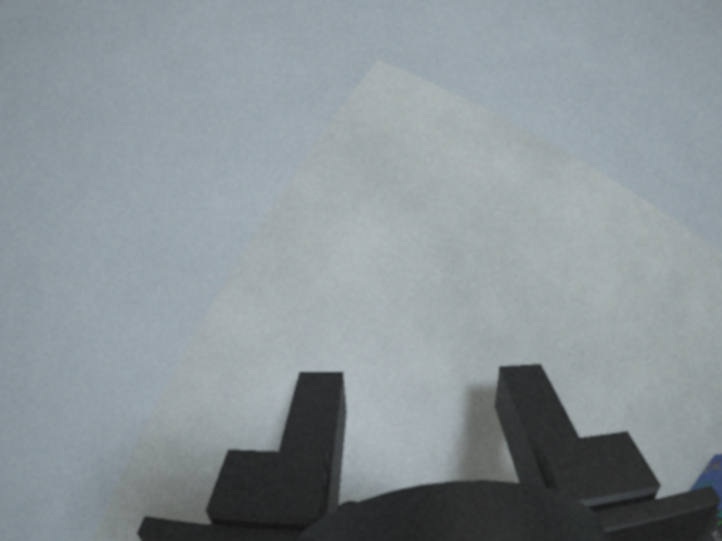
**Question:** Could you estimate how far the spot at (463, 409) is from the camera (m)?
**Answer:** approx. 0.16 m

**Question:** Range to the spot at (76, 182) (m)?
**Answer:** approx. 0.17 m

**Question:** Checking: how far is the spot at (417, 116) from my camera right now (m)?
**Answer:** approx. 0.20 m

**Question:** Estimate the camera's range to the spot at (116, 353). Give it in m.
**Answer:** approx. 0.15 m

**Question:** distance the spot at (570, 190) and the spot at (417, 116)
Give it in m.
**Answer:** approx. 0.08 m

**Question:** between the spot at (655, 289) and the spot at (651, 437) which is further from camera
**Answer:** the spot at (655, 289)

